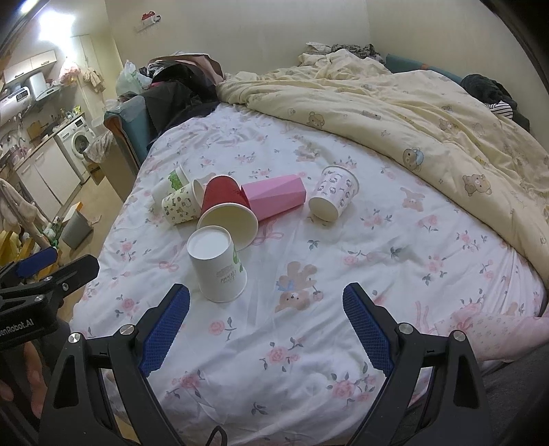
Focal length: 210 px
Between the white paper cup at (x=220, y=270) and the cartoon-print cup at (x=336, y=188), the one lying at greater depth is the cartoon-print cup.
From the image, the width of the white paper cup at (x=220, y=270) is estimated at 5 cm.
